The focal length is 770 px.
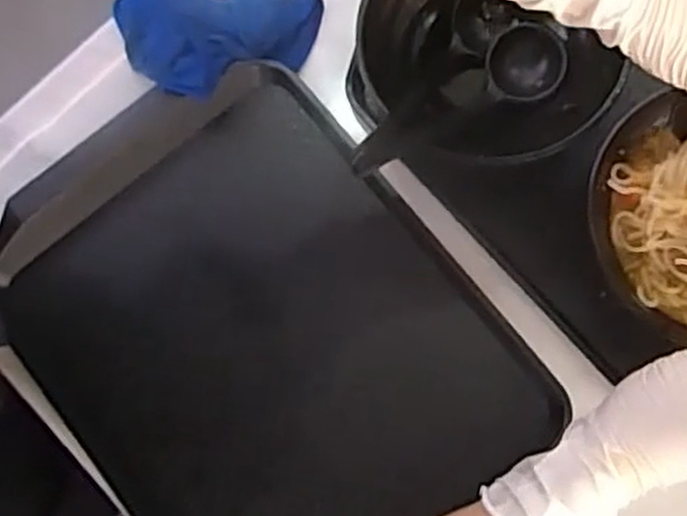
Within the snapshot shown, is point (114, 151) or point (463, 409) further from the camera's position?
point (114, 151)

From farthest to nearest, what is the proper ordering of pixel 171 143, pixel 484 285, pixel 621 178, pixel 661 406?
1. pixel 171 143
2. pixel 484 285
3. pixel 621 178
4. pixel 661 406

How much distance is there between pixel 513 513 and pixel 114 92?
0.503 metres

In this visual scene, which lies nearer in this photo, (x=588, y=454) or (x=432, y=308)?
(x=588, y=454)

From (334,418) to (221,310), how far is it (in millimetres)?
124

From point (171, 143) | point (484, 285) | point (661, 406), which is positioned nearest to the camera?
point (661, 406)

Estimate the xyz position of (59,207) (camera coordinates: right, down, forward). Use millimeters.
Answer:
(-223, -40, 630)

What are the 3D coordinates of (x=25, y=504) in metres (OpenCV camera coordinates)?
(-0.284, 0.222, 0.710)

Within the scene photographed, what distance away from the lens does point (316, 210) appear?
615mm

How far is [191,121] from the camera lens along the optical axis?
0.633 metres

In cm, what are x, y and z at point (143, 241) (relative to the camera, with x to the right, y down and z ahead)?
(-15.8, -1.3, 62.9)

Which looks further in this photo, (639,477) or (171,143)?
(171,143)

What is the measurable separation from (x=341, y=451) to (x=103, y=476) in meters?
0.180

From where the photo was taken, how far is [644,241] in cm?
51.5

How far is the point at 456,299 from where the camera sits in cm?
58.0

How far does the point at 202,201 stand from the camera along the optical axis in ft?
2.068

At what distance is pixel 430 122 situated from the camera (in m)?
0.547

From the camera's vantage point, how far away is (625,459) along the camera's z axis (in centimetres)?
35.2

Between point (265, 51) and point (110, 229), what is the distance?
0.614ft

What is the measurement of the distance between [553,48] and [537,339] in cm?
22.0

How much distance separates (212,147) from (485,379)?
0.930ft

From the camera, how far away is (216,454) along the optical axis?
0.590m

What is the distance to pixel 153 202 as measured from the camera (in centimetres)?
63.2
